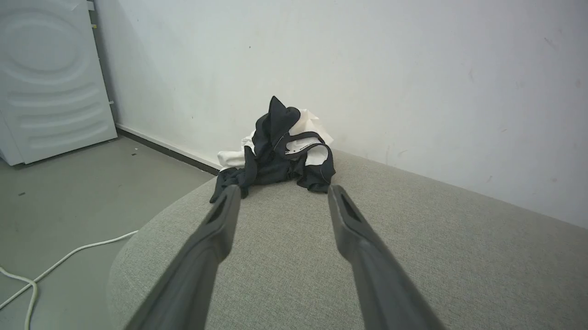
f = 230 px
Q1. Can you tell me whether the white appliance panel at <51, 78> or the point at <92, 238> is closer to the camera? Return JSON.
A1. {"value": "point at <92, 238>"}

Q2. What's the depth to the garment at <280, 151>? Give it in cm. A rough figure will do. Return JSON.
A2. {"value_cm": 40}

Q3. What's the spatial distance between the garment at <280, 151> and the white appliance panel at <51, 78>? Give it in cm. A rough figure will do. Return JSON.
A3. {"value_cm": 126}

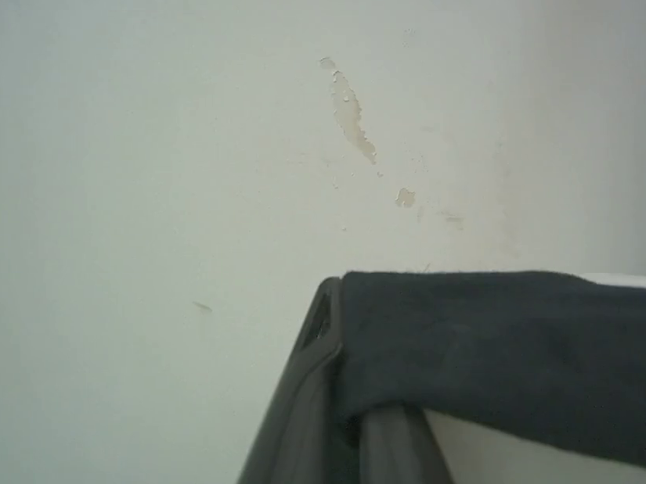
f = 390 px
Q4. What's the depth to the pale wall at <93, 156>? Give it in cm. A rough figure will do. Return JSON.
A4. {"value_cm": 28}

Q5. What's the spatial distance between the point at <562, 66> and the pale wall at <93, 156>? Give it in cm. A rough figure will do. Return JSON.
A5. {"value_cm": 40}

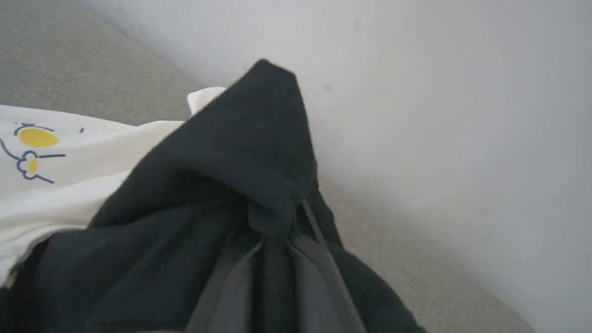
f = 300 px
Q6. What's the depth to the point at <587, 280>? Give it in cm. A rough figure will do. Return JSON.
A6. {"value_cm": 40}

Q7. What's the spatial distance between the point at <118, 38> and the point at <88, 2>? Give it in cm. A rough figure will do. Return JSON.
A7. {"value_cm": 24}

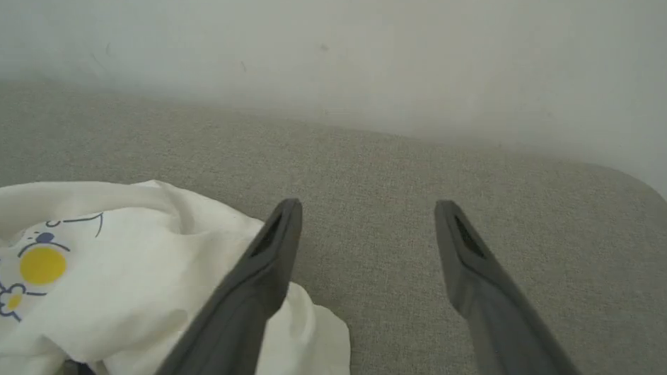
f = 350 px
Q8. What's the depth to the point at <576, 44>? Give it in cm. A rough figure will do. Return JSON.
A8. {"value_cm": 36}

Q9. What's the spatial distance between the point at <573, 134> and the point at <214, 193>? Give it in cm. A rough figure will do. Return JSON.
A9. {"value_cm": 46}

